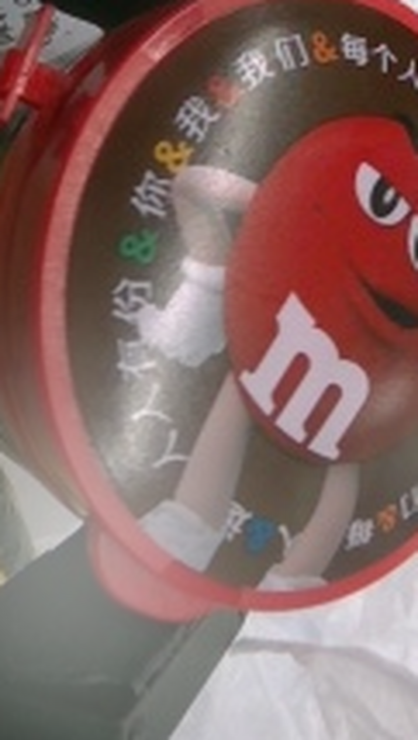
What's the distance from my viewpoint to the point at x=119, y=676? Roughly 3.1 in.
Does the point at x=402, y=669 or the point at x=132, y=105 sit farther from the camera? It would be the point at x=402, y=669.
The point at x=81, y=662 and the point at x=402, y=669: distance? Estimated: 5.6 in.
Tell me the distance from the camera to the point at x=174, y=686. Estimated at 3.3 in.
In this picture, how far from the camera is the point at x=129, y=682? 3.1 in or so.
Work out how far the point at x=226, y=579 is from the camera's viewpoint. Its depth is about 3.0 in.
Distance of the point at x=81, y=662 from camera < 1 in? No
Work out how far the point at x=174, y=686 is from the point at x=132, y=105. approx 2.3 in
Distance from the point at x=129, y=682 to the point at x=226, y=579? Somewhere around 0.5 in.
